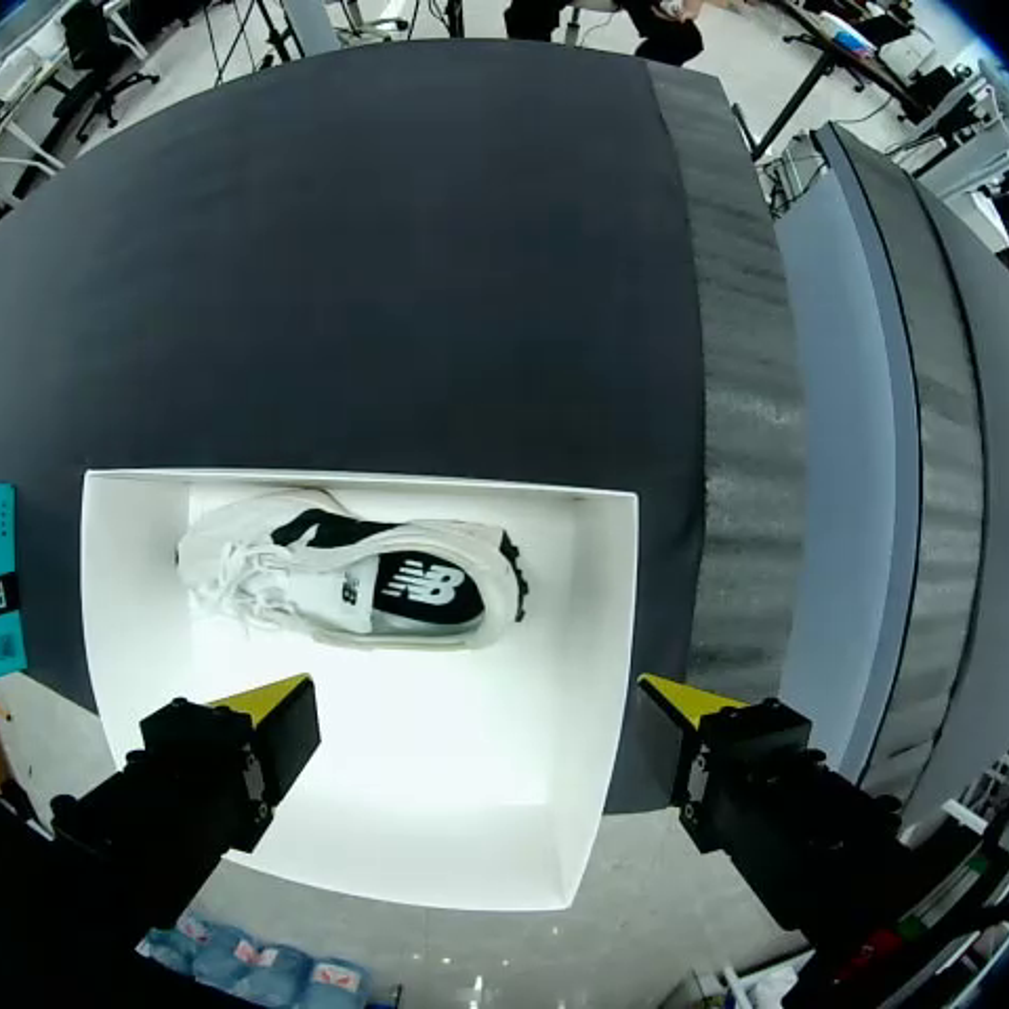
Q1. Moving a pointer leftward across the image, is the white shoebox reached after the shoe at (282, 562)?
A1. no

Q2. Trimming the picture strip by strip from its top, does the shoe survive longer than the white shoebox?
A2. no

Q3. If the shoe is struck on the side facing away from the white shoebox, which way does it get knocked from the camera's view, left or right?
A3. right

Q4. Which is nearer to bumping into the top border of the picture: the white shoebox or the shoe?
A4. the shoe

